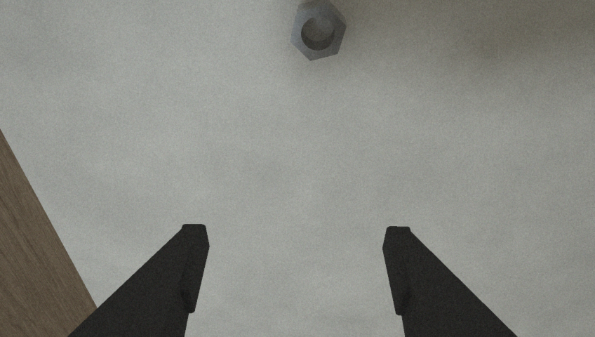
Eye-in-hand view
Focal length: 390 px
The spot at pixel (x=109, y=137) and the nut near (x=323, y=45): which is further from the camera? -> spot at pixel (x=109, y=137)
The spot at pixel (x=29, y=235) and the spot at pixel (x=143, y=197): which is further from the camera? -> spot at pixel (x=29, y=235)
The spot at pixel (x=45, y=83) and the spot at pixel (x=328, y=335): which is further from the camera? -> spot at pixel (x=328, y=335)
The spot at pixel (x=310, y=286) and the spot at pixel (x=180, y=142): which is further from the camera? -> spot at pixel (x=310, y=286)
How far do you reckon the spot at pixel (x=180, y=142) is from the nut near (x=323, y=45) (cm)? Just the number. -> 8.7
